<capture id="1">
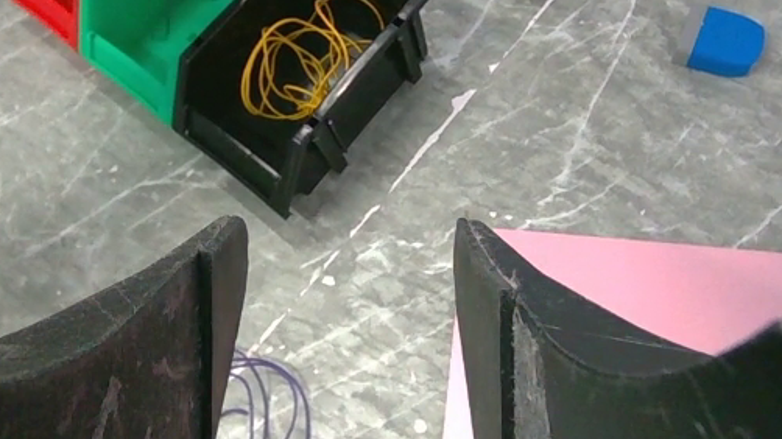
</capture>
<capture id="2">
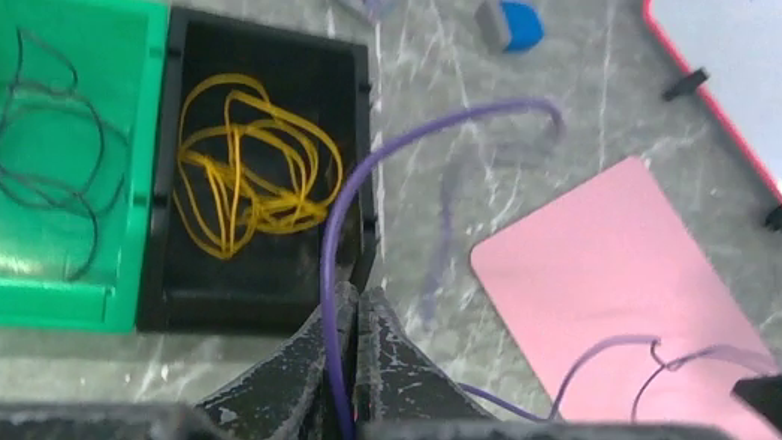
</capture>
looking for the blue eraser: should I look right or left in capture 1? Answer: right
